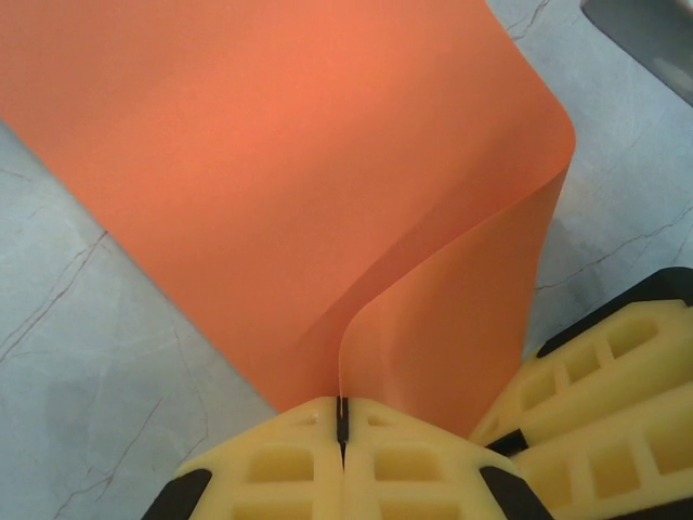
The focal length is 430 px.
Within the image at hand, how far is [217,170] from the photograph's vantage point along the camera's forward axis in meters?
0.086

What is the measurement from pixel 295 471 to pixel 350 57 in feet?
0.278

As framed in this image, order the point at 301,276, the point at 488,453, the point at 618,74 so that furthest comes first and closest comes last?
the point at 618,74
the point at 301,276
the point at 488,453

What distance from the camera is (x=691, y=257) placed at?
133 mm

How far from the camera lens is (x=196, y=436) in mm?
86

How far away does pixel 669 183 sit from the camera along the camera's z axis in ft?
0.424

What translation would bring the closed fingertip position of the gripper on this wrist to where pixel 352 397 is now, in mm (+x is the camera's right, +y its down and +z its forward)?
(2, -5, 2)

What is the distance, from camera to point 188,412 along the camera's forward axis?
0.085 meters

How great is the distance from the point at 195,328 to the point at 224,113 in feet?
0.144

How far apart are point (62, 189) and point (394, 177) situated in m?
0.067

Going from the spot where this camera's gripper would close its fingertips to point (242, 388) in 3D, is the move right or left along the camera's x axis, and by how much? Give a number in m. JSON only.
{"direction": "left", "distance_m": 0.021}

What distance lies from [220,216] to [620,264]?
113 millimetres

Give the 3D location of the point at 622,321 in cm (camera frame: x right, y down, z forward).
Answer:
(6.2, 1.3, 9.3)

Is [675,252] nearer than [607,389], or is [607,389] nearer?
[607,389]

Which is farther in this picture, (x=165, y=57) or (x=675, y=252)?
(x=675, y=252)

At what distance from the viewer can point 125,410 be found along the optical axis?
81 mm

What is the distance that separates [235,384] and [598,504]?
0.221 feet

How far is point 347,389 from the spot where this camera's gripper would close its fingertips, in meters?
0.007

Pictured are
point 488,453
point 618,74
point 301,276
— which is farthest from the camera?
point 618,74

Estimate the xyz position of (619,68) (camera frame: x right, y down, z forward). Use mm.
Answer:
(81, -56, 121)

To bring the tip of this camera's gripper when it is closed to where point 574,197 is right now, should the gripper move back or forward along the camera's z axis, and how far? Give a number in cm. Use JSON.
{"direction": "forward", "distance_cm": 2.4}

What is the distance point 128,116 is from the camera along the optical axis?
0.080m

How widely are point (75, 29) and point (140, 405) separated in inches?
2.81

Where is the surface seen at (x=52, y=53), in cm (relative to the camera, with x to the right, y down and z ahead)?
(-5.2, -3.8, 7.6)

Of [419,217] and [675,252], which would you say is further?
[675,252]

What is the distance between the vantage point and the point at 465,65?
104 mm

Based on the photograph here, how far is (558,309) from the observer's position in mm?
116
